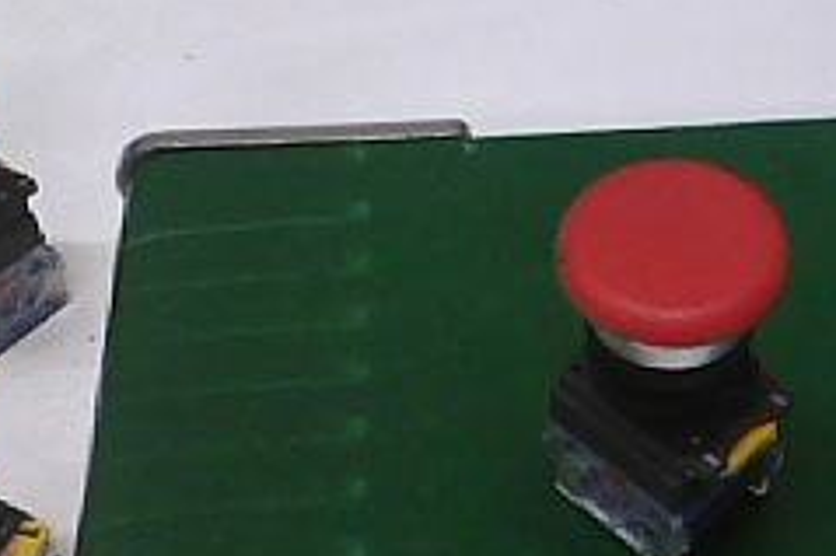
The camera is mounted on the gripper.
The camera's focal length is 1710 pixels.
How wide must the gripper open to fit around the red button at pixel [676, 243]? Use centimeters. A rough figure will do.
Approximately 4 centimeters

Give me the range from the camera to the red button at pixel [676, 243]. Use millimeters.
Approximately 282 millimeters

